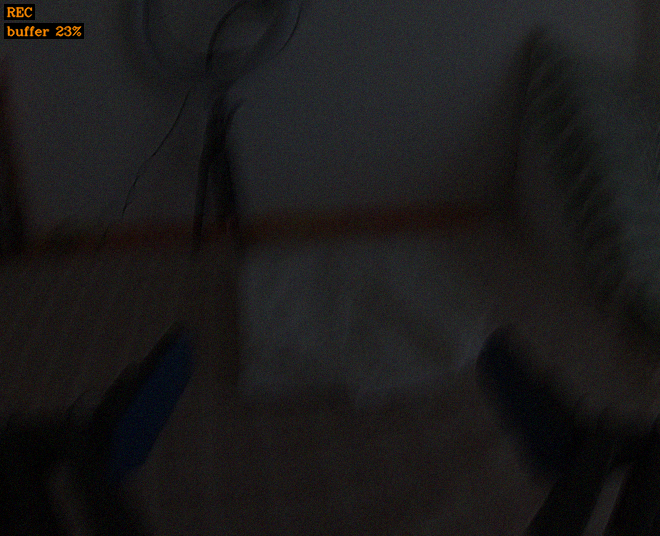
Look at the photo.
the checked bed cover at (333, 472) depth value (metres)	0.235
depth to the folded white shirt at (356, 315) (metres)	0.350
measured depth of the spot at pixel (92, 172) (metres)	0.453
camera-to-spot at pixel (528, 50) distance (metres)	0.504
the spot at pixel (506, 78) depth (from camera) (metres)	0.532
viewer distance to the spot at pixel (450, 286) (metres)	0.385
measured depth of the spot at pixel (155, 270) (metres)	0.429
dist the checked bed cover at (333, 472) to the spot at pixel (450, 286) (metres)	0.244
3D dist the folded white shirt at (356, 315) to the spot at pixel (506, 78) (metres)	0.545
